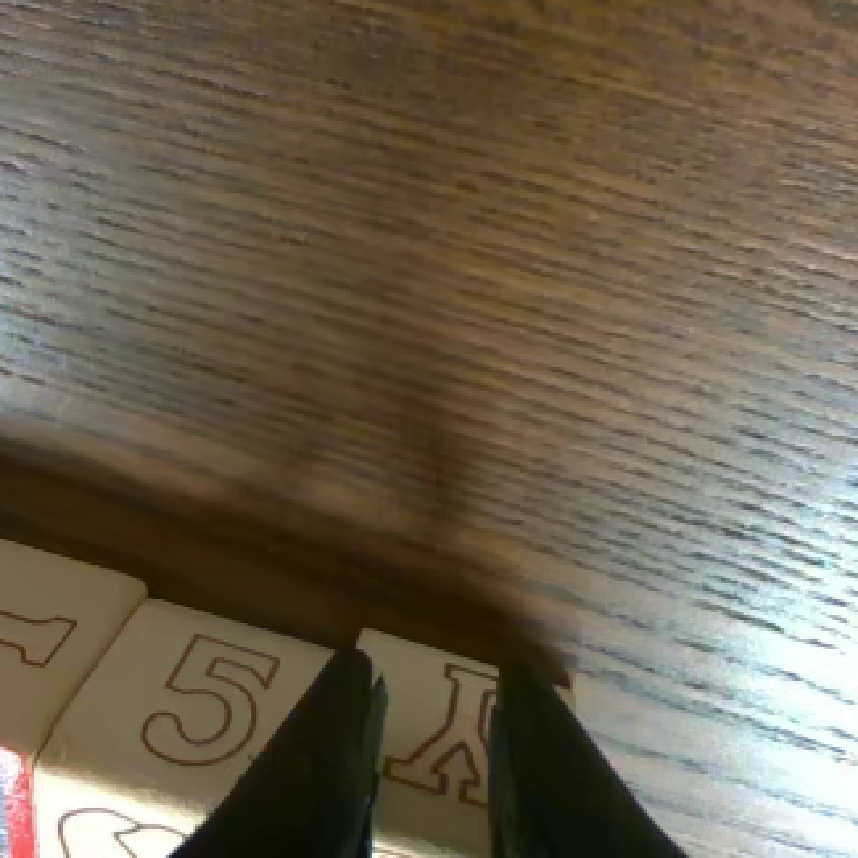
the pale block at [199, 685] depth along approach from the fingertips: 1.1 centimetres
lateral correction for the pale block at [199, 685]: left 2.9 centimetres
